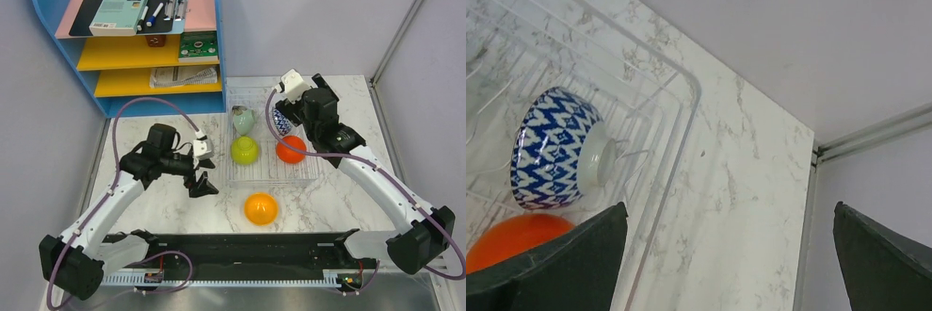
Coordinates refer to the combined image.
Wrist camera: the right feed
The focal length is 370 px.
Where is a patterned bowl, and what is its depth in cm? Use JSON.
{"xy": [554, 147], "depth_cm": 29.2}
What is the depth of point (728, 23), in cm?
55.3
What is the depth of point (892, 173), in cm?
61.5
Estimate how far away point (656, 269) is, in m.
0.445
